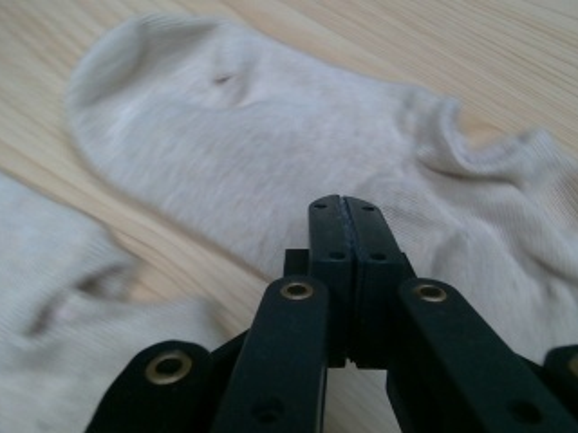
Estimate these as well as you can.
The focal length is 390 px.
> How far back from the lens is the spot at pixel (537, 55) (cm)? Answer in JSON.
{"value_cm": 15.3}
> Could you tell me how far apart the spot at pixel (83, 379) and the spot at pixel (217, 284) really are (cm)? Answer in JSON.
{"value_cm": 3.8}
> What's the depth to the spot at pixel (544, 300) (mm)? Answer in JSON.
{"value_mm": 107}
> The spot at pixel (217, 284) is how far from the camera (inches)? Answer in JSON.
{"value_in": 4.2}
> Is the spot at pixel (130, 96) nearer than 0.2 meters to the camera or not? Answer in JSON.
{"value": true}
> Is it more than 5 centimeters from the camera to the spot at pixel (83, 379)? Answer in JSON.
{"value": true}
